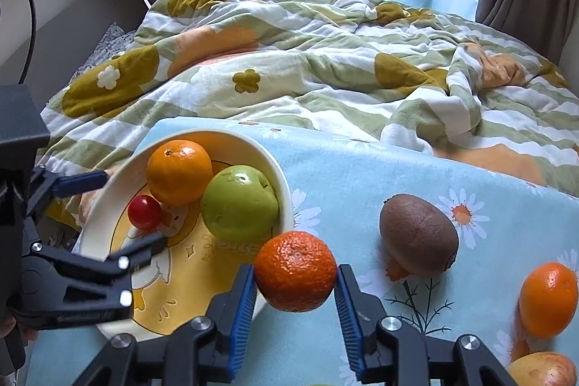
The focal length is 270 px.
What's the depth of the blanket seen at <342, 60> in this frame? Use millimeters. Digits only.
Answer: 552
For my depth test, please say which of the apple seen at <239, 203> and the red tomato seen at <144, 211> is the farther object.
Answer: red tomato
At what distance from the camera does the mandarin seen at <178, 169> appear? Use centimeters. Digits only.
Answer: 19
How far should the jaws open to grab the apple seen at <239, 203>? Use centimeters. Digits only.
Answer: 5
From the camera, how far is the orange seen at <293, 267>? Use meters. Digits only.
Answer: 0.10
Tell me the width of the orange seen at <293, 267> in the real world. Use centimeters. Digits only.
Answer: 3
